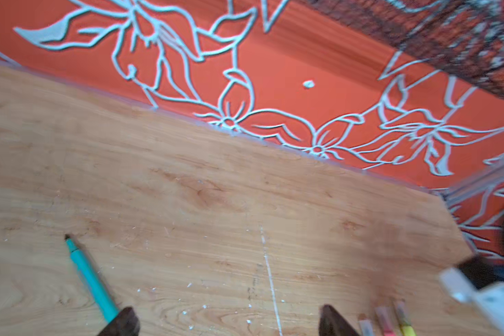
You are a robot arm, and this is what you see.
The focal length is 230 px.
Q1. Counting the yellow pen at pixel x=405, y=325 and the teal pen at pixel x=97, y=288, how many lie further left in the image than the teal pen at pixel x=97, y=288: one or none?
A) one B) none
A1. B

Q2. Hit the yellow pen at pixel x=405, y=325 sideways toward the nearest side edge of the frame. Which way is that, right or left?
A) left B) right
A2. B

